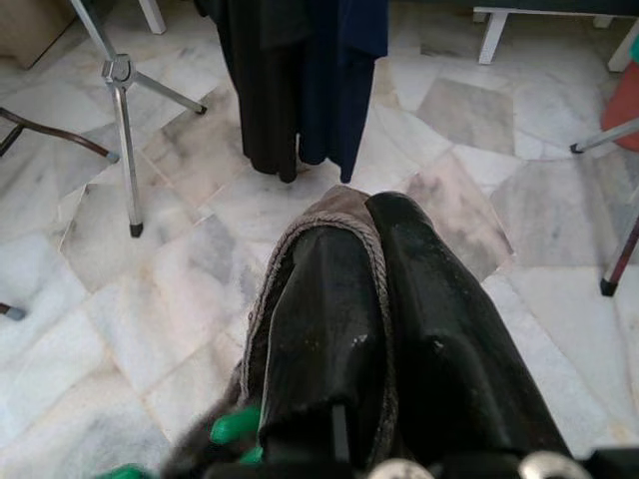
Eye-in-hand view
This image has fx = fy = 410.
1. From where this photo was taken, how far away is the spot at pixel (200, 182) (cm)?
The spot at pixel (200, 182) sits about 106.0 cm away.
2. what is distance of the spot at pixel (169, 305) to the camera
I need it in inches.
It's roughly 34.7 in from the lens.
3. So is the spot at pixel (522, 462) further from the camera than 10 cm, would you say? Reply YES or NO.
NO
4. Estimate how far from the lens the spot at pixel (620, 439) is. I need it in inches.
That's 29.2 in.
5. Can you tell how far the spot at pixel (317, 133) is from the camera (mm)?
It's roughly 802 mm from the lens.
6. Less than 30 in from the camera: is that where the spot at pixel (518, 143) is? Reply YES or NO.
NO
